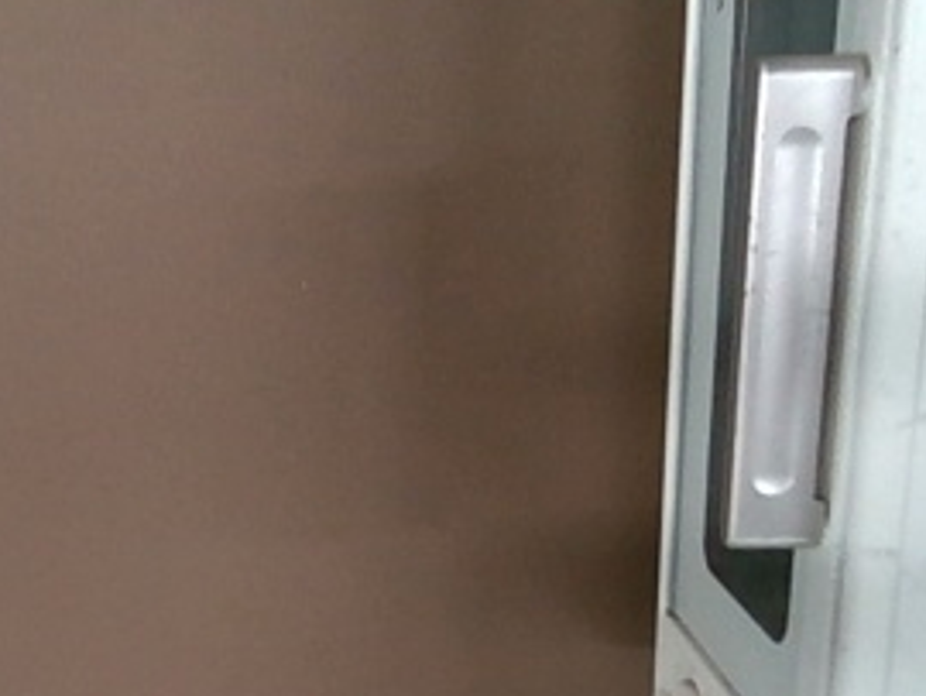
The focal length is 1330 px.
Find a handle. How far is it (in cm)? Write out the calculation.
Position in the image: (807, 90)
Opposite edges: (768, 546), (813, 61)
Size in the image = sqrt((813 - 768)**2 + (546 - 61)**2) = 487 px
Physical size ~ 13.1 cm
Depth = focal length * physical size / size in the image = 1330 * 13.1 / 487 = 35.8 cm
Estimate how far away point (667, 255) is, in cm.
54.0
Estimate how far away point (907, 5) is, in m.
0.319
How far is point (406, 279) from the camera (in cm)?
54.0
